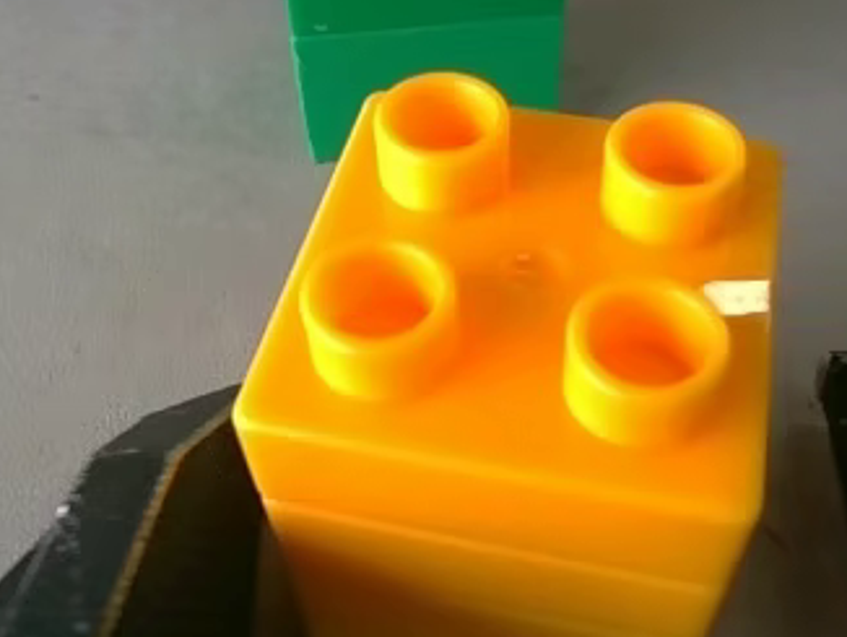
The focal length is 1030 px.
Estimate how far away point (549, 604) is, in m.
0.077
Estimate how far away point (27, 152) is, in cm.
13.2
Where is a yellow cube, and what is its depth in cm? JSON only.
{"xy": [523, 422], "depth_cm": 6.9}
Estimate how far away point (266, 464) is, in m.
0.072
